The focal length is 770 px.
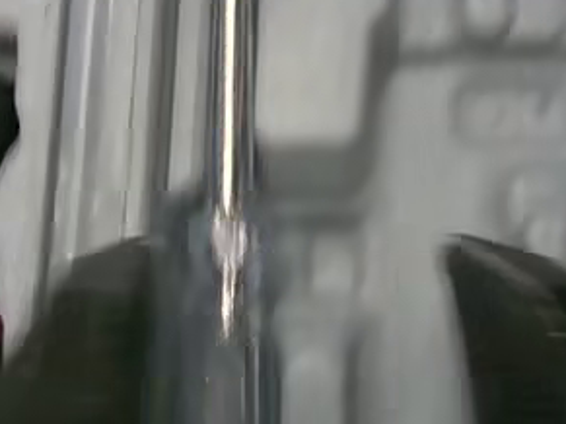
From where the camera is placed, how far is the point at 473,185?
0.117 m

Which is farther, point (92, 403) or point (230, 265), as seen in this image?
point (230, 265)

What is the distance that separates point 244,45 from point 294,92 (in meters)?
0.011

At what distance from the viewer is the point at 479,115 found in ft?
0.392

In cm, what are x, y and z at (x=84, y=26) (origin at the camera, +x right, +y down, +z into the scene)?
(-2.9, -2.7, 11.3)

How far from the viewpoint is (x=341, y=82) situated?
0.120 m

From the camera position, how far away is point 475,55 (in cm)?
12.1

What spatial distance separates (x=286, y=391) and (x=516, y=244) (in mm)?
40

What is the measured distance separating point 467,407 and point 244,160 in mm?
48

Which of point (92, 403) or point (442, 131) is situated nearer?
point (92, 403)

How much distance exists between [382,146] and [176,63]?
0.111 ft

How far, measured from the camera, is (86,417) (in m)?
0.066

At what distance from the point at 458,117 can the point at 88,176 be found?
5.7 cm

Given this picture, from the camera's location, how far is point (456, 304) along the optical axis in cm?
11.0

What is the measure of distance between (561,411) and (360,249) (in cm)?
4.7

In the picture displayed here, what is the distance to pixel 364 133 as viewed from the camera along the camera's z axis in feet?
0.389

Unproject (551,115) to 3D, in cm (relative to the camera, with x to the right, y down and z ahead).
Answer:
(4.2, -1.5, 12.0)

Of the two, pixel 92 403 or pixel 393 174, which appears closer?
pixel 92 403

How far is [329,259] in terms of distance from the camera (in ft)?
0.374

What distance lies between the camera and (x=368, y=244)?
115 mm

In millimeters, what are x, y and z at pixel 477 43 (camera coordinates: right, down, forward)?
(31, -27, 121)
